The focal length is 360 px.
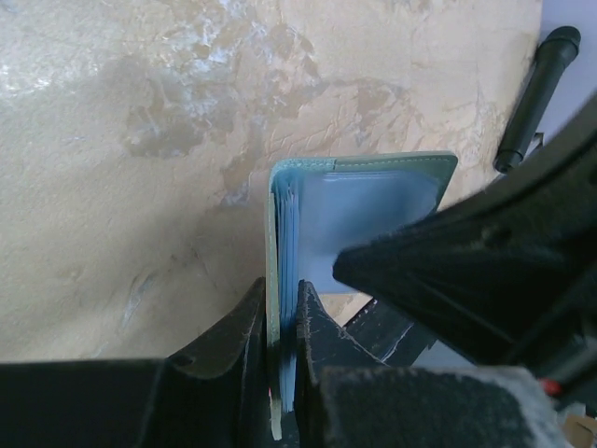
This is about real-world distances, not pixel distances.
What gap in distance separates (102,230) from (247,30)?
4.73 inches

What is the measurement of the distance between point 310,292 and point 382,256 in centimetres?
4.6

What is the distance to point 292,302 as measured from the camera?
12.3 centimetres

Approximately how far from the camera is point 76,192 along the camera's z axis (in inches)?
5.63

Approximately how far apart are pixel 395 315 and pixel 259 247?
18.6 cm

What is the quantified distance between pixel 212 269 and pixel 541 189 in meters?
0.153

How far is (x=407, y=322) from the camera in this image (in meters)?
0.364

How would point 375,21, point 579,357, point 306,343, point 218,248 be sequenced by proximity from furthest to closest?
point 375,21 → point 218,248 → point 579,357 → point 306,343

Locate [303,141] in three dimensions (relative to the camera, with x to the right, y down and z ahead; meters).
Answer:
(-0.001, -0.053, 0.226)

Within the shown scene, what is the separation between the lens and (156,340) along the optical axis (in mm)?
179

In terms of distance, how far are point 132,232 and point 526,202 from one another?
0.518 feet

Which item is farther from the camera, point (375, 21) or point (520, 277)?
point (375, 21)

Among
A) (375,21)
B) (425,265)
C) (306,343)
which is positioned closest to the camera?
(306,343)

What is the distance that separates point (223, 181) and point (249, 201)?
2.1 centimetres

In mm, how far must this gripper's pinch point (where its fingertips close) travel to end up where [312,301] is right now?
34

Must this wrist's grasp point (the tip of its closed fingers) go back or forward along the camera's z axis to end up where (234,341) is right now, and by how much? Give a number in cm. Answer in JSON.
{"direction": "back", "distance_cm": 6.3}

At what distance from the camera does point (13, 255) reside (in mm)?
132

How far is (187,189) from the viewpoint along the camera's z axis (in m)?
0.176

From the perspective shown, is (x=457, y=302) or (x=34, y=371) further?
(x=457, y=302)

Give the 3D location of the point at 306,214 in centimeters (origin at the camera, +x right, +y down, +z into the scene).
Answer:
(0.1, -0.6, 16.4)

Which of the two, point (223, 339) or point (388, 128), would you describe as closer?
point (223, 339)

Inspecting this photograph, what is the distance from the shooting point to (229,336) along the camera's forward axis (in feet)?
0.288

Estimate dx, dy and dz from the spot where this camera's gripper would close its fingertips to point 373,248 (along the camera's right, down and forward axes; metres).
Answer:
(0.039, -0.015, 0.016)

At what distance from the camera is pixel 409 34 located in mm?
287

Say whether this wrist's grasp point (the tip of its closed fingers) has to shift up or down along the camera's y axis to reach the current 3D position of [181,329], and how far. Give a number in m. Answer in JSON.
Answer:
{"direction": "down", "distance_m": 0.029}

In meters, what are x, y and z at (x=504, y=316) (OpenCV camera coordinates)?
(0.075, 0.034, 0.135)

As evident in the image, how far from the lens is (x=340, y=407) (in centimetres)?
3.3
